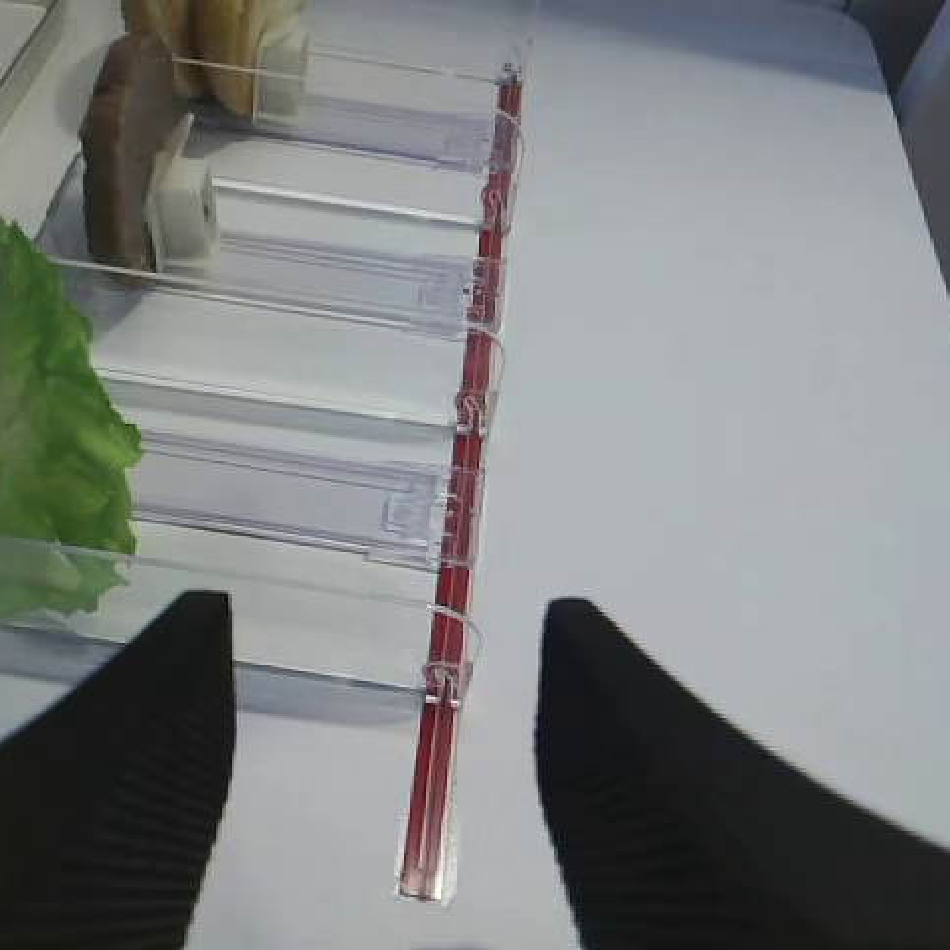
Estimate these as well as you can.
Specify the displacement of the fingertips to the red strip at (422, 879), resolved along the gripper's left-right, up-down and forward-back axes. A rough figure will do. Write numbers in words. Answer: One centimetre to the right, fourteen centimetres down, ten centimetres forward.
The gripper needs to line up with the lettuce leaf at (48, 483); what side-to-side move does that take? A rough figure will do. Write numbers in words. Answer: Ten centimetres to the left.
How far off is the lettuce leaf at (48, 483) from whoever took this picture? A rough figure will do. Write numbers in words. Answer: Twenty-seven centimetres.
